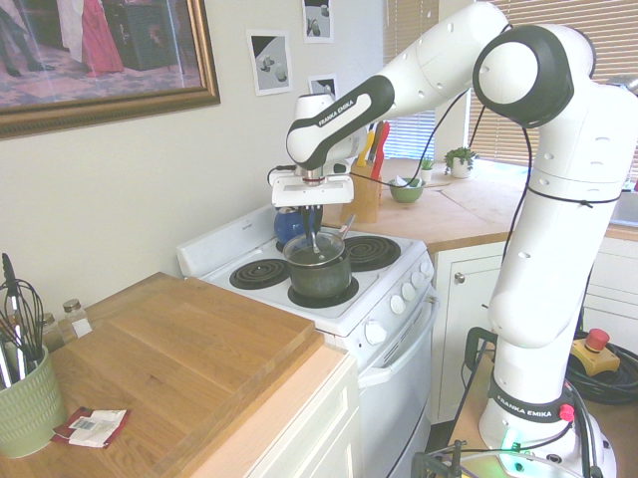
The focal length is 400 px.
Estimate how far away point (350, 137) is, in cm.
79.9
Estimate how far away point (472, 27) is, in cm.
54.9
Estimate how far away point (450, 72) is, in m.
0.590
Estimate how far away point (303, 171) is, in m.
0.905
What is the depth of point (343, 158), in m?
0.821
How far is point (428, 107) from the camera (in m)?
0.660
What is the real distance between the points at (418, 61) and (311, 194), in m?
0.414
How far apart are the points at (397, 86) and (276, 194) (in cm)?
39.9
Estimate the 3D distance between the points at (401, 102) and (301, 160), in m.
0.220
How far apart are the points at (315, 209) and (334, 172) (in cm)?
10.9
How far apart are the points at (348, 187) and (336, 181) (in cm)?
3.3
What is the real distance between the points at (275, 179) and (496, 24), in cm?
53.3
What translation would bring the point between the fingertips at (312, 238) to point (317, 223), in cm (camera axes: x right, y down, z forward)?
1.3, -3.7, -2.9
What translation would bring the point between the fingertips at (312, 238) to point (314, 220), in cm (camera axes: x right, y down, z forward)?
0.5, -4.4, -3.4
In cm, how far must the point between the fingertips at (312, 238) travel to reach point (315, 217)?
6.4
